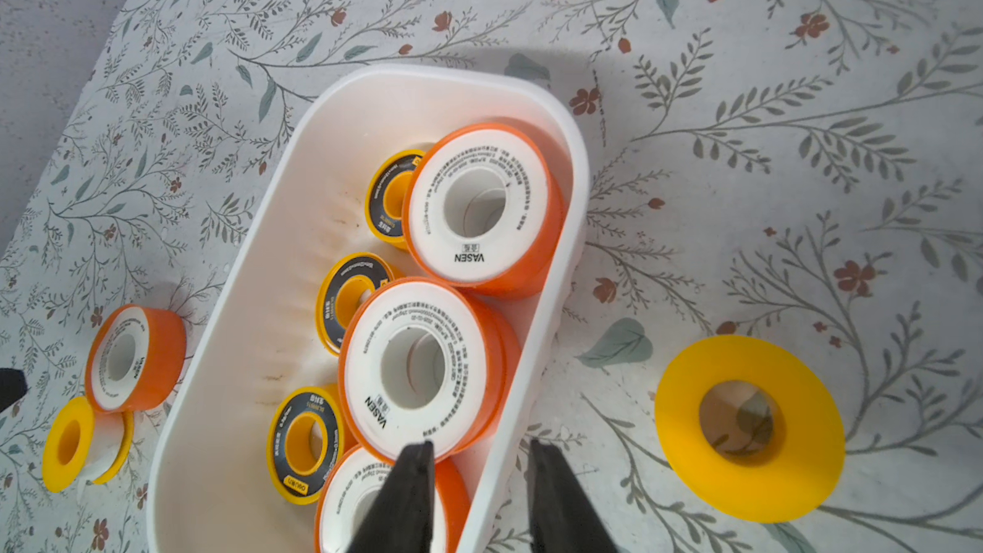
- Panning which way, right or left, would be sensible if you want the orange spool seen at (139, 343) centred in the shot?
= left
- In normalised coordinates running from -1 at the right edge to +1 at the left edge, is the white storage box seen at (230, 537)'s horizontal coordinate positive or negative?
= positive
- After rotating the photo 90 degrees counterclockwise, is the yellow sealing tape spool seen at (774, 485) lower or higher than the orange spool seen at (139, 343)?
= higher
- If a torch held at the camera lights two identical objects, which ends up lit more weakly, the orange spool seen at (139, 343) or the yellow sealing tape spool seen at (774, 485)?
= the orange spool
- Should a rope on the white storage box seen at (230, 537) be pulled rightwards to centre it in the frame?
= yes
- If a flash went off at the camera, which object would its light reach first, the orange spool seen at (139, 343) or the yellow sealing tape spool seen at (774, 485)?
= the yellow sealing tape spool
